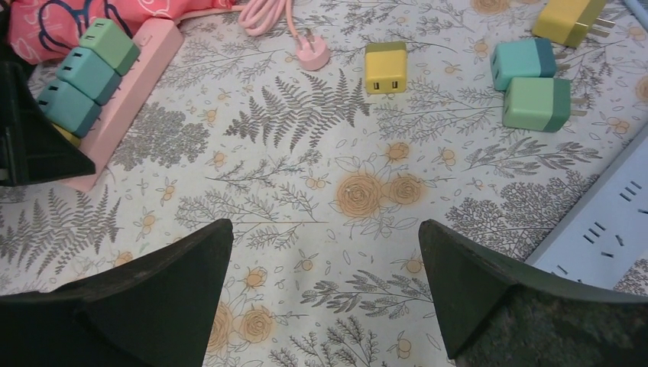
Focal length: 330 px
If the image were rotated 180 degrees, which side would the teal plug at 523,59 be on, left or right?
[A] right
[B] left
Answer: B
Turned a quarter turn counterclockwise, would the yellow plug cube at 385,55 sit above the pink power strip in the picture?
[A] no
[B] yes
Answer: B
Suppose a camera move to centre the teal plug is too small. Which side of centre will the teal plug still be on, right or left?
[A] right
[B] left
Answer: A
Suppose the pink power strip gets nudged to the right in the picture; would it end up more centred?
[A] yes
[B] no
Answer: A
